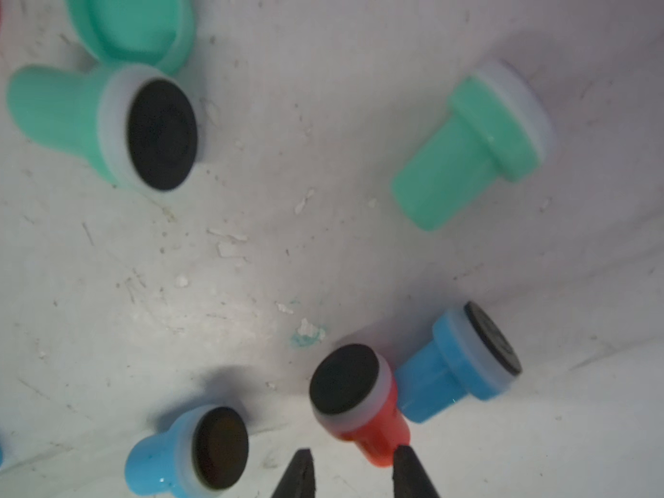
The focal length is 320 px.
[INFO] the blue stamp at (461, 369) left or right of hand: right
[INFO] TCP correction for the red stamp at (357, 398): right: 0 cm and up: 2 cm
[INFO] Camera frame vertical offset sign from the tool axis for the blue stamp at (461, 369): up
